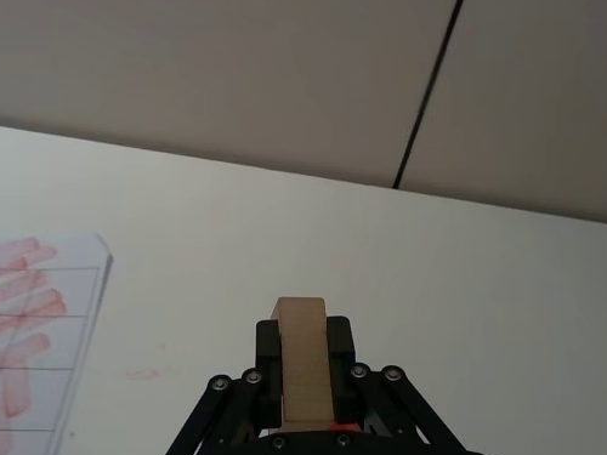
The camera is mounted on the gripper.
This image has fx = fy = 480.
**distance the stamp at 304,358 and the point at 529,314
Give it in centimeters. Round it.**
~22 cm

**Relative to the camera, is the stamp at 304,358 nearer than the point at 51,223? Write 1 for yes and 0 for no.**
1

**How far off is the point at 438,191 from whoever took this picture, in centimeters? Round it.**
~37 cm

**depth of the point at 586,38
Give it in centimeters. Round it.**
~27 cm

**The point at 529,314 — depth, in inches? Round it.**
~13 in

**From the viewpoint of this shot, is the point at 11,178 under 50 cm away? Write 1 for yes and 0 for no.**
1

